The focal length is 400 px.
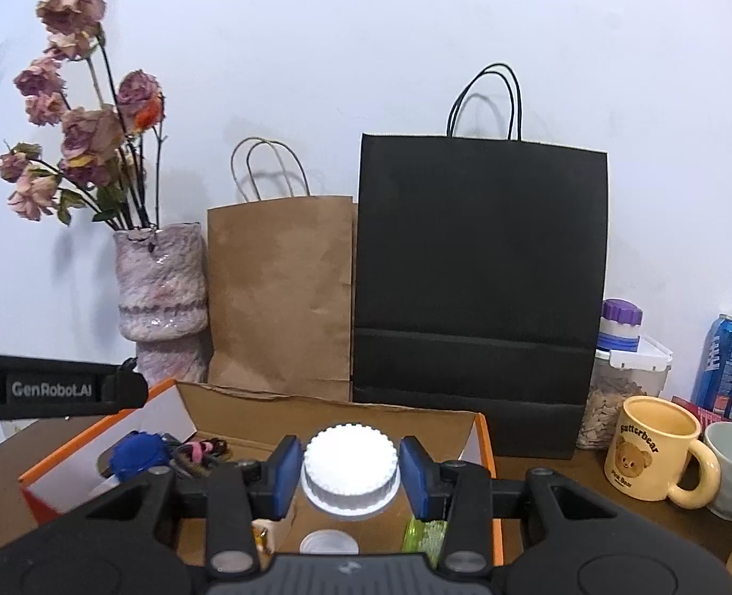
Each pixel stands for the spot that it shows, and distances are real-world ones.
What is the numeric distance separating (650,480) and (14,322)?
125.8cm

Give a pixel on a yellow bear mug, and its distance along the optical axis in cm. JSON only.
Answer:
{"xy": [660, 455], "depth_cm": 27.5}

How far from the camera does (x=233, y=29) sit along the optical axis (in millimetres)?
488

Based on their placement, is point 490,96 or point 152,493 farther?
point 490,96

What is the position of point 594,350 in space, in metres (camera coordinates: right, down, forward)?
(0.234, 0.046, 0.355)

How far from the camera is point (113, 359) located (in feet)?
2.106

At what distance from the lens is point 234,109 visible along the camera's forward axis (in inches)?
20.18

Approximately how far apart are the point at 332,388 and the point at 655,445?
0.364 meters

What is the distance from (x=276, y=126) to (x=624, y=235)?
1.595 feet

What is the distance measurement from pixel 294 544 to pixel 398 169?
0.350m

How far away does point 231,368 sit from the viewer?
507 mm

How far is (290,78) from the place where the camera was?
1.603 feet

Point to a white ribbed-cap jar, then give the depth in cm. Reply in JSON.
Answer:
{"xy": [350, 467], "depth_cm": 12.7}

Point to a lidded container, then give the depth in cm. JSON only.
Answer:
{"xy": [622, 372], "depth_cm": 35.7}

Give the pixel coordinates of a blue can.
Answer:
(723, 361)

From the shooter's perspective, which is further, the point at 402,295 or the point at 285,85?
the point at 285,85

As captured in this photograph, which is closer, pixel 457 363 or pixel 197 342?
pixel 457 363

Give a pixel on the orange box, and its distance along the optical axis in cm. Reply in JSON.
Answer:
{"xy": [482, 436], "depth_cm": 29.9}

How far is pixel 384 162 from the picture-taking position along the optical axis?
384mm

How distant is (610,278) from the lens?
45.2 cm

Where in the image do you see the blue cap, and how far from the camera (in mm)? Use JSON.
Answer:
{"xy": [140, 455], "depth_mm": 254}

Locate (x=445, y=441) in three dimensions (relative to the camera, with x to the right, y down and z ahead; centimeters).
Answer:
(7.6, 13.5, 35.2)

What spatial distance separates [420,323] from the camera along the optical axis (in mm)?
395
